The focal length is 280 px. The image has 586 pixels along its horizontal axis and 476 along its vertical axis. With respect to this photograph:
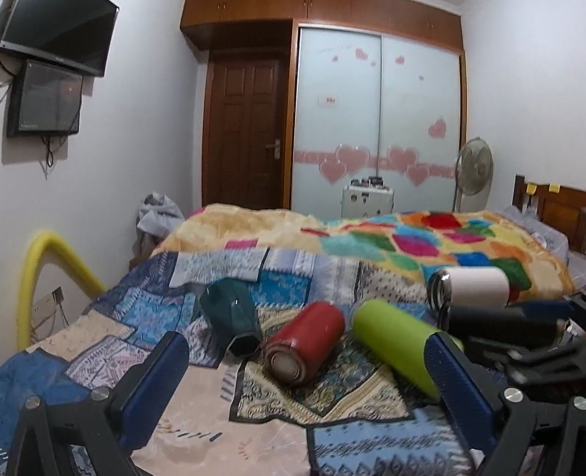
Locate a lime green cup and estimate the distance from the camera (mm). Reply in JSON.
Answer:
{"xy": [394, 343], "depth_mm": 278}

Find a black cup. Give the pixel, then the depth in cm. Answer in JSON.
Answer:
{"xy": [500, 323], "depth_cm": 28.1}

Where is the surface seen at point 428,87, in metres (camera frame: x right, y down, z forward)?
(1.136, -1.316, 1.975)

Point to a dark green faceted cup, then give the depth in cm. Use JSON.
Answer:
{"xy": [233, 320], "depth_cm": 31.5}

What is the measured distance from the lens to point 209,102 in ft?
8.630

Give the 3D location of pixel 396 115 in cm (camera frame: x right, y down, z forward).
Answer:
(83.9, -102.0, 206.7)

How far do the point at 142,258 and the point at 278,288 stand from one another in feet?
4.925

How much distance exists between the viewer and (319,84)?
6.689ft

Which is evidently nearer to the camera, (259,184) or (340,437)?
(340,437)

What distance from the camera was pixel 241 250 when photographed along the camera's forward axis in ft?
2.353

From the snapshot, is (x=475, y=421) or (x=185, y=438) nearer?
(x=475, y=421)

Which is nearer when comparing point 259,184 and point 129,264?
point 129,264

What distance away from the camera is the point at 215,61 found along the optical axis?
2.518 metres

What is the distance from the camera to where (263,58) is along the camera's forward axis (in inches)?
98.64

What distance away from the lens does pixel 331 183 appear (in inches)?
88.29

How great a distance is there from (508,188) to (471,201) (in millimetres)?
510

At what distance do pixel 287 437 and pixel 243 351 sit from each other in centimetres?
13.2

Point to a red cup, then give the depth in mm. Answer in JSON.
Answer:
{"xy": [304, 343], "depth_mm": 267}

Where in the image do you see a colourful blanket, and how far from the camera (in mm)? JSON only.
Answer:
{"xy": [399, 242], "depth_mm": 892}

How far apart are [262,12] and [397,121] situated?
149.0cm

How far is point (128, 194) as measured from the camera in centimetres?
158.2

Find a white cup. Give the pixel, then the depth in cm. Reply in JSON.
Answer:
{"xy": [472, 287], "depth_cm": 36.9}

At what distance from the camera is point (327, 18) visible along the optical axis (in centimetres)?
182.8
